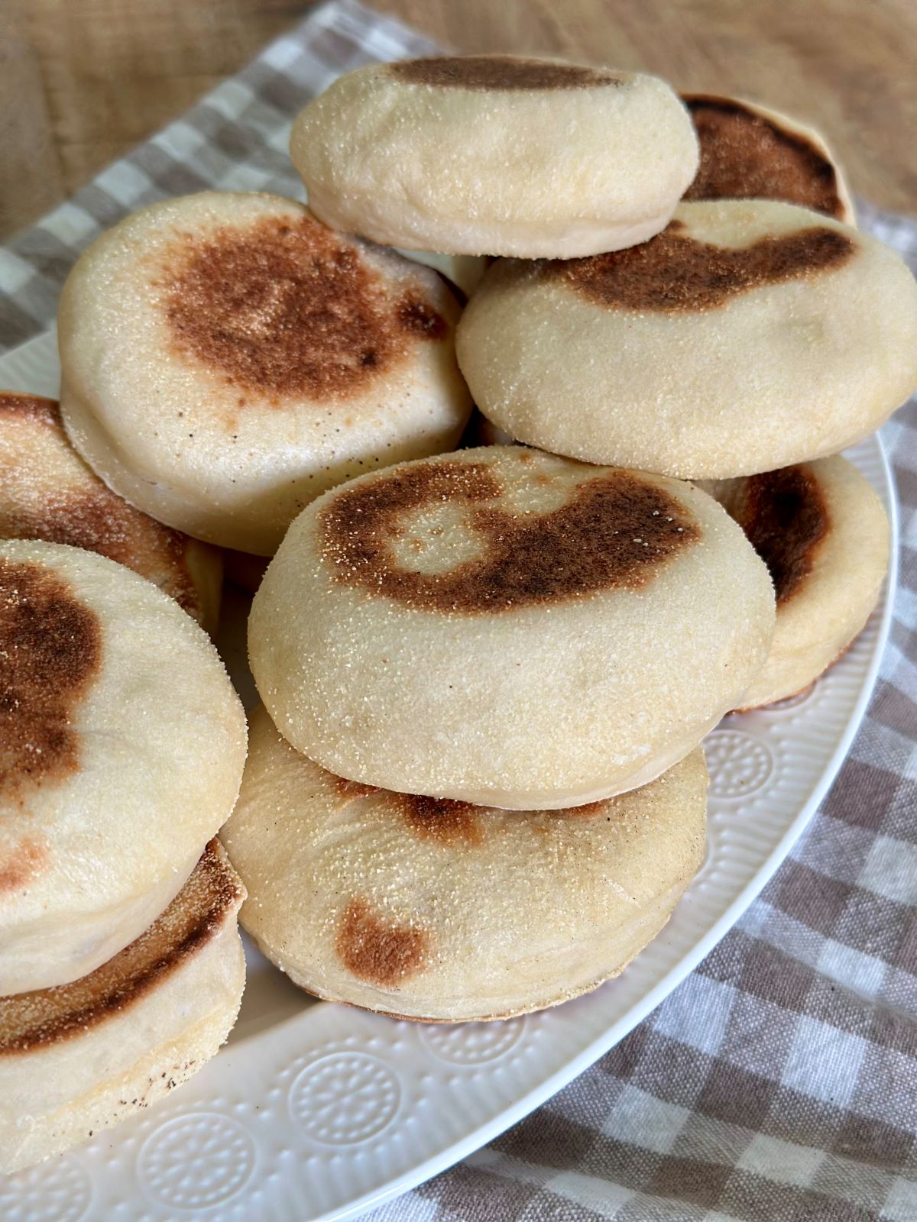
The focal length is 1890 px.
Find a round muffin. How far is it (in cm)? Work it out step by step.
Pixel: (509, 626)
Endpoints: (248, 641), (773, 615)
Apparent size = √((773 − 248)² + (641 − 615)²) = 526 px
True size ≈ 9.0 cm
Distance = focal length × true size / apparent size = 1890 × 9.0 / 526 = 32.3 cm
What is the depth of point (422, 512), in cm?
34.6
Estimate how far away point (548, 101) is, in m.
0.36
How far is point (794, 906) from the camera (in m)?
0.40
